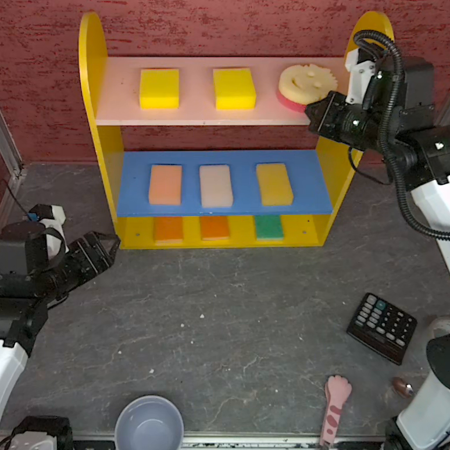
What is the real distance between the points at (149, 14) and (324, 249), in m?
0.69
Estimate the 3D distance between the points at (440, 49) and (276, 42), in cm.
39.2
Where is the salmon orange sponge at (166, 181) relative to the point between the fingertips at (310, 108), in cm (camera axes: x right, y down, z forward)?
-26.6, 11.2, 24.8
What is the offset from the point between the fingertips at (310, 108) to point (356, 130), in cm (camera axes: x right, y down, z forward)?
3.1, 6.1, -12.9
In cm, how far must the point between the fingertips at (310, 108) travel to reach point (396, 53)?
24.3
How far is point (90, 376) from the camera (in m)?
0.86
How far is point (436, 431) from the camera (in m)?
0.59
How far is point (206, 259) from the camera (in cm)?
103.7
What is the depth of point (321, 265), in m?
1.03
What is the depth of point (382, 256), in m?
1.05
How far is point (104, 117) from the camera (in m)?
0.74
